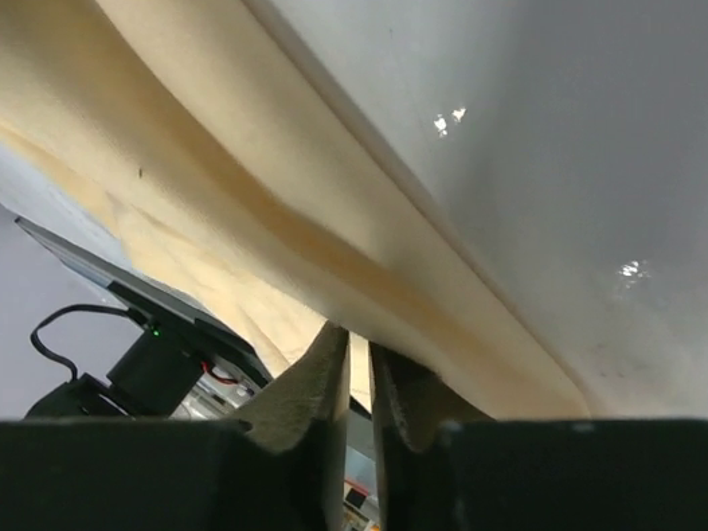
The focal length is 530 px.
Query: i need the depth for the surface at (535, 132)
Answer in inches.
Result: 2.6 in
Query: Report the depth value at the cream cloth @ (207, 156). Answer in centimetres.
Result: 11.9 cm
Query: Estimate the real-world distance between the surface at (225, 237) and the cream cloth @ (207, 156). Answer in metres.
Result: 0.021 m
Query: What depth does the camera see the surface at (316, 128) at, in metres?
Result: 0.092 m
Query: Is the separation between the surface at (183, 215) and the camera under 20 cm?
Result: Yep
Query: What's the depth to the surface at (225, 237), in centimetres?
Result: 13.1 cm
